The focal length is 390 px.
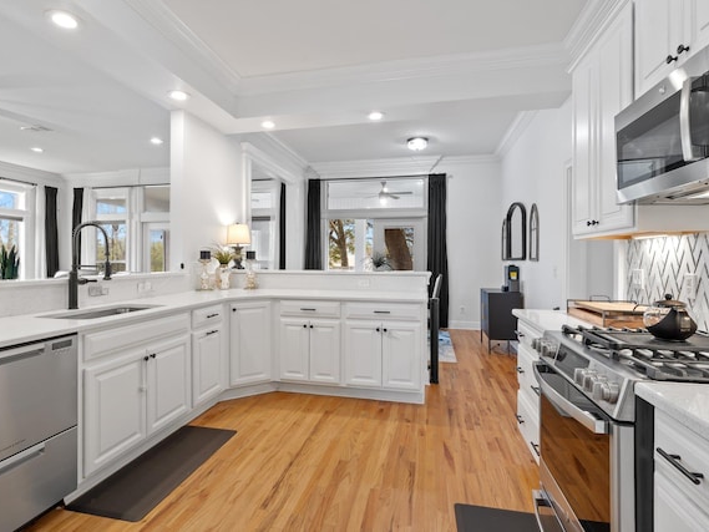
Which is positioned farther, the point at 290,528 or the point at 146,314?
the point at 146,314

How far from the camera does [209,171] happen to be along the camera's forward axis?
13.2 feet

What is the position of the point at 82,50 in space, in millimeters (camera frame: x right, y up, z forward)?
(-1784, 1415, 2473)

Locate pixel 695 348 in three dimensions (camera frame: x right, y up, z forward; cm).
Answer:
(121, -29, 143)

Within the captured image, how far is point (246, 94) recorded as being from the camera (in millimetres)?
3730

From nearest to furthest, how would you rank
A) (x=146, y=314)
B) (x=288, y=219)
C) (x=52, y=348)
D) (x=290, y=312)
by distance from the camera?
(x=52, y=348), (x=146, y=314), (x=290, y=312), (x=288, y=219)

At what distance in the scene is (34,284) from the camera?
2.20 metres

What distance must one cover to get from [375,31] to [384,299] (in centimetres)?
206

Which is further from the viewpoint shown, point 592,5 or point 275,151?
point 275,151

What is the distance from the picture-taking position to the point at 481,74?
3297 mm

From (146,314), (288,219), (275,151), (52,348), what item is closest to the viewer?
(52,348)

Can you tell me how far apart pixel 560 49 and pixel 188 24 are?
285cm

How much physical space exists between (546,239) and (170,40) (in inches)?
156

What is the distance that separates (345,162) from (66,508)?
6.18 meters

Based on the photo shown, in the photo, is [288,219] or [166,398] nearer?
[166,398]

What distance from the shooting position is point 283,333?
345cm

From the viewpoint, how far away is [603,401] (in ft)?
3.97

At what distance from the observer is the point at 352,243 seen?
742cm

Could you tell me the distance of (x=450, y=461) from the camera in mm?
2381

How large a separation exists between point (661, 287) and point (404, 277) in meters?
1.98

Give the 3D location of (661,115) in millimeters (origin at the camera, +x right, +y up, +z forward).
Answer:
(1152, 568, 1503)

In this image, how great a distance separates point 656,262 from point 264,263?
18.9 ft

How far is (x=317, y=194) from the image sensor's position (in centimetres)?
726
